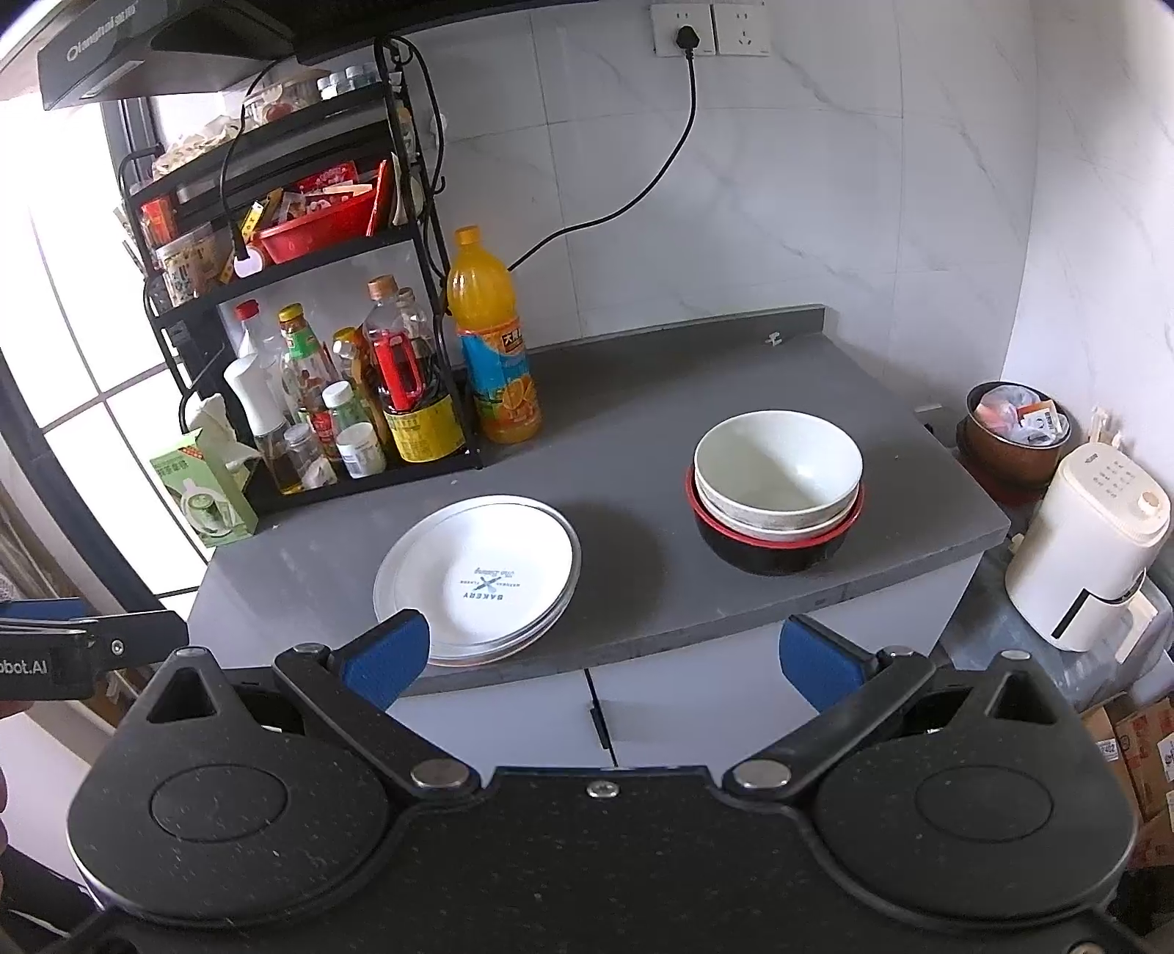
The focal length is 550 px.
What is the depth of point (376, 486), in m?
0.692
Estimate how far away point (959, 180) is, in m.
0.730
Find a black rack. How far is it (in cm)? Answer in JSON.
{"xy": [356, 124], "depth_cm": 56.2}
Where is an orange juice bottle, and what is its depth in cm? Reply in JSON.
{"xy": [483, 303], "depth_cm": 60.1}
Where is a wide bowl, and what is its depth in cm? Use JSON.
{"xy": [768, 468], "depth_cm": 53.7}
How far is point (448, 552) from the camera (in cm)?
54.9
